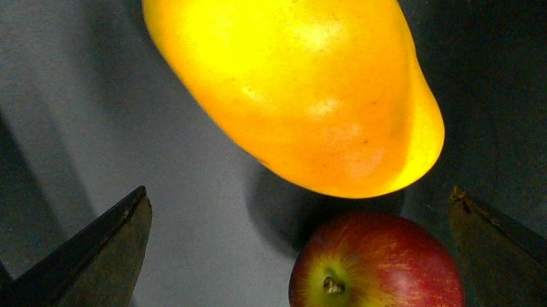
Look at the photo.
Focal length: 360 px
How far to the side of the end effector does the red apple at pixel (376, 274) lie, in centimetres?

Right by 3.4 cm

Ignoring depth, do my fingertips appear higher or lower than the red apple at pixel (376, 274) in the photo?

Higher

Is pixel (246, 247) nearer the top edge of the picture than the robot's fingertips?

No

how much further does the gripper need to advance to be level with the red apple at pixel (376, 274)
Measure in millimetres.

10 mm

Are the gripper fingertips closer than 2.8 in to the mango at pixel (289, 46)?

Yes

